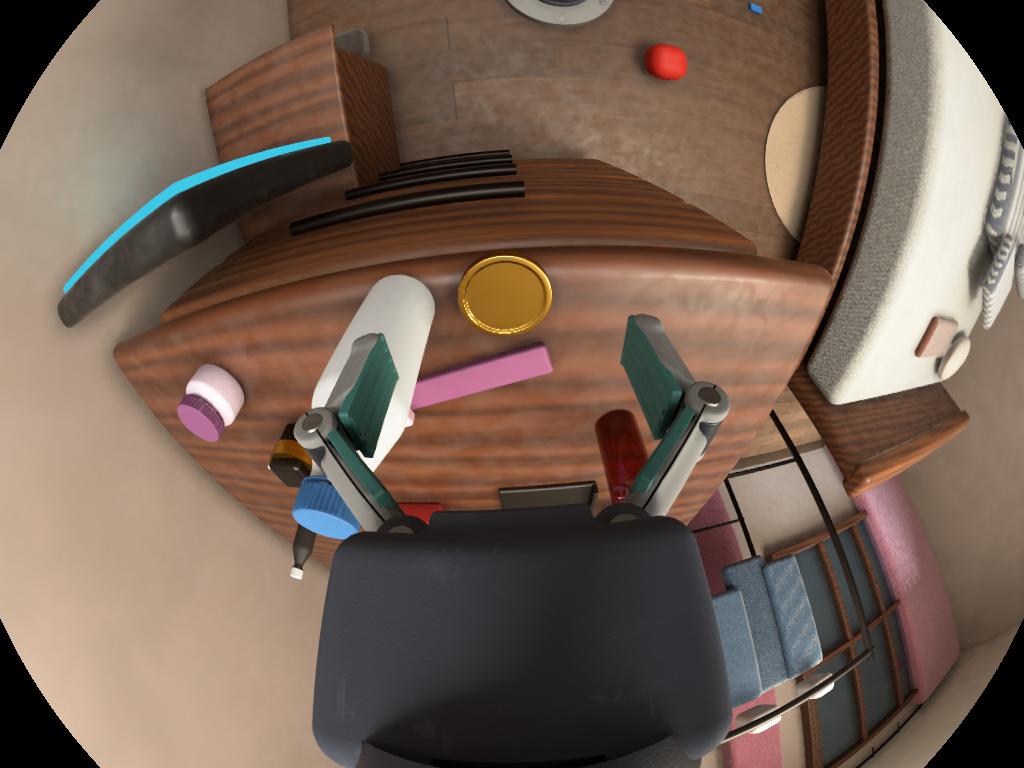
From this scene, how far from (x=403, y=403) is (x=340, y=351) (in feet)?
0.17

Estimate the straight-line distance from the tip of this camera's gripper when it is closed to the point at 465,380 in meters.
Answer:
0.20

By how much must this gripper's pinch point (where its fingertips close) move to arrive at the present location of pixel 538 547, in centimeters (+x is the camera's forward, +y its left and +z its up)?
(-8.3, -0.7, -4.3)

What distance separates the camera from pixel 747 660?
77.3cm

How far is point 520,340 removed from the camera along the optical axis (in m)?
0.31

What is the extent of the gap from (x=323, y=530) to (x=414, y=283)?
19.2 cm

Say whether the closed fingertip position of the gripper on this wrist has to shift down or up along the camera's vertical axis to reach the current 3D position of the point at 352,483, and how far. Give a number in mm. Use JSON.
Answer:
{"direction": "down", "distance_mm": 41}

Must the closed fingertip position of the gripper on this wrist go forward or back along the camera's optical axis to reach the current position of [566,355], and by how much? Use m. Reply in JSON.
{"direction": "forward", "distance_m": 0.191}

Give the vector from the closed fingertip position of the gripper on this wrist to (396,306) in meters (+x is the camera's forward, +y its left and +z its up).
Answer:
(0.088, 0.078, 0.038)

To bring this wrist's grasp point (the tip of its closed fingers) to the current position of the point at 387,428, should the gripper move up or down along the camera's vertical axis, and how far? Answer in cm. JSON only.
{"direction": "down", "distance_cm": 3.9}

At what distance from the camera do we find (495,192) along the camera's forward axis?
0.36 m

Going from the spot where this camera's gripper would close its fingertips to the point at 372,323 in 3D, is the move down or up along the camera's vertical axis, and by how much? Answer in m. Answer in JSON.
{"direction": "up", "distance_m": 0.023}

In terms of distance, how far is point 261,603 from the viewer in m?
0.57

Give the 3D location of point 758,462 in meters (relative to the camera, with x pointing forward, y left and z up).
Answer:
(2.301, -2.093, -0.667)

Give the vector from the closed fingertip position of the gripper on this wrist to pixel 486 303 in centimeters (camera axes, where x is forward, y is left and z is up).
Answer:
(13.4, 1.9, 5.0)

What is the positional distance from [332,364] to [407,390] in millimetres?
48

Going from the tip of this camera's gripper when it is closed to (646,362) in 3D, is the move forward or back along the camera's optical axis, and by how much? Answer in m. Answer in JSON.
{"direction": "back", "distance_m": 0.024}

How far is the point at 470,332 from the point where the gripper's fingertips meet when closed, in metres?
0.17

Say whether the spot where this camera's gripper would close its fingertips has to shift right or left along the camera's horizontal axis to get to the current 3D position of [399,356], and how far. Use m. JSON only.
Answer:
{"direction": "left", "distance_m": 0.066}

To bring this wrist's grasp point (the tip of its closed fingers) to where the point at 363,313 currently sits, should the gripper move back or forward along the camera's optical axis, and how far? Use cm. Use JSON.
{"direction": "forward", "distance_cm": 7.9}
